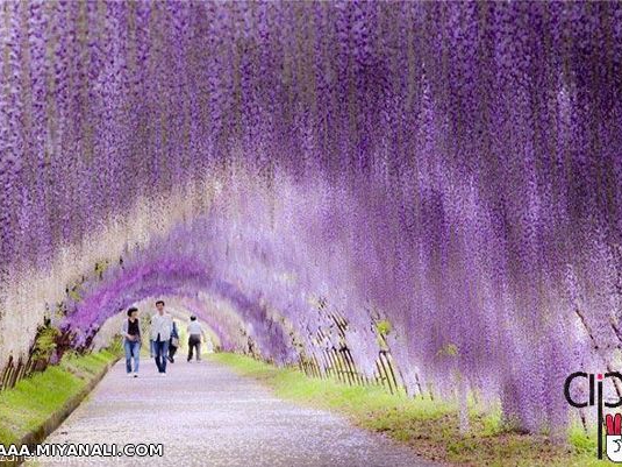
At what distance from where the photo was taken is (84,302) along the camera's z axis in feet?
96.6

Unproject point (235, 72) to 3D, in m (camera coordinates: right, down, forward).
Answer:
(-0.52, -1.11, 8.26)

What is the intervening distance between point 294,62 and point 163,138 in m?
1.60

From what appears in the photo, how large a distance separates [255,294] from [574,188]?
26.0 m

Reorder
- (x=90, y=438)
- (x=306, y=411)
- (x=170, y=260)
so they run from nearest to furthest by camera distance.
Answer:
(x=90, y=438), (x=306, y=411), (x=170, y=260)

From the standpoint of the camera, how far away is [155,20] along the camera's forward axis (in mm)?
7976

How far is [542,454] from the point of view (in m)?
11.3

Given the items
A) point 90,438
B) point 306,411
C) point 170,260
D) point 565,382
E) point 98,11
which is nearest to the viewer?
point 98,11

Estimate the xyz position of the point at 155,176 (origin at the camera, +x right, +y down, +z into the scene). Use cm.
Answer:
(-134, -49, 1024)

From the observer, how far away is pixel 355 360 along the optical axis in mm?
23207

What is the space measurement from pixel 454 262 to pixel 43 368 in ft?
48.6

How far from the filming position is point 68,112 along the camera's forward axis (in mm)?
8633

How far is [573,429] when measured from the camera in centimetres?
1250

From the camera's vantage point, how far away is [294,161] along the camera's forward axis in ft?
31.3

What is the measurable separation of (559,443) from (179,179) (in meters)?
4.68

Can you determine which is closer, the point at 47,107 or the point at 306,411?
the point at 47,107

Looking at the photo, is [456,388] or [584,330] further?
[456,388]

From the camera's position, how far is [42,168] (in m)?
10.1

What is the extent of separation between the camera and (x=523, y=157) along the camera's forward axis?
28.4ft

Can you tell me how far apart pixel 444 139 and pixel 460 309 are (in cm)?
446

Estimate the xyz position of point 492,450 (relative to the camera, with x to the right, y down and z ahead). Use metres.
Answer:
(1.79, 2.14, 11.83)

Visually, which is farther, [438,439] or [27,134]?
[438,439]

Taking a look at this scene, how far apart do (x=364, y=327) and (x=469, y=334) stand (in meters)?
7.57
